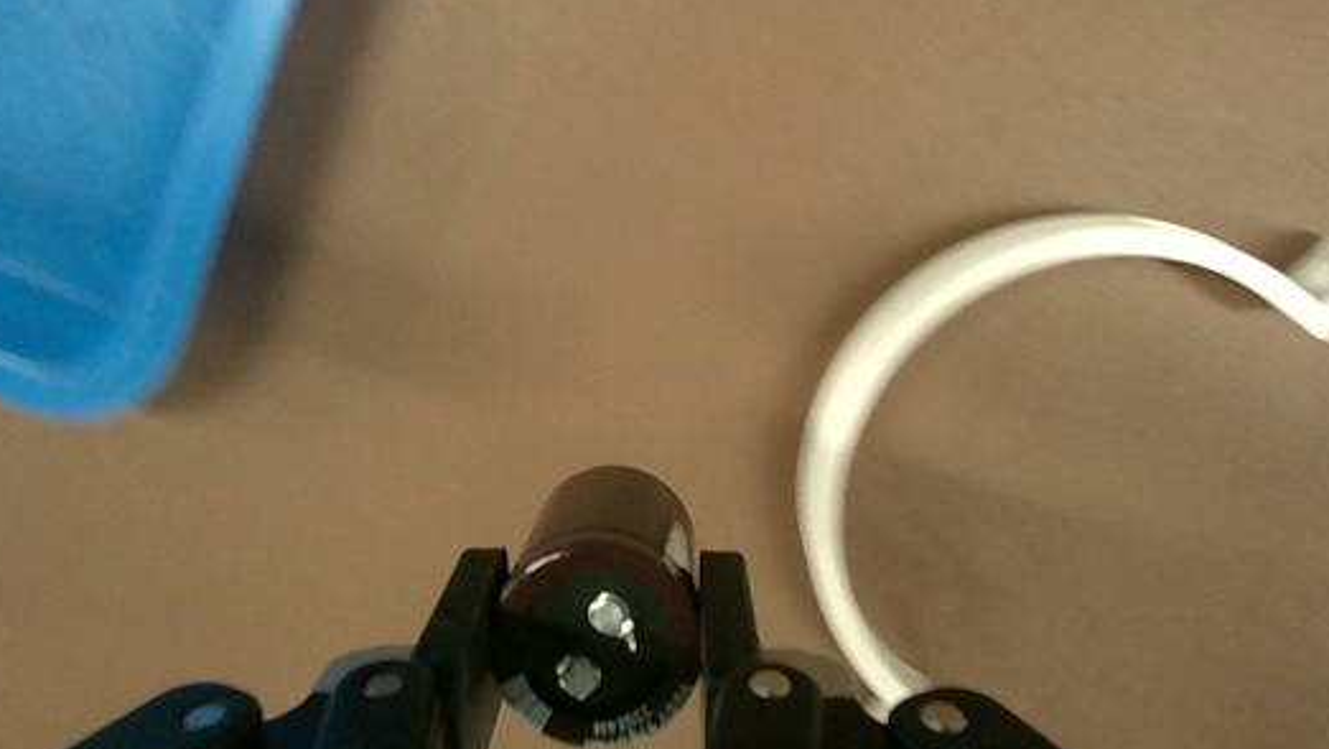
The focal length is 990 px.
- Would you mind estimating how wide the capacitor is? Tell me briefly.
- The capacitor measures 29mm across.
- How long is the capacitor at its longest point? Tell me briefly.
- The object referred to as the capacitor is roughly 46mm long.
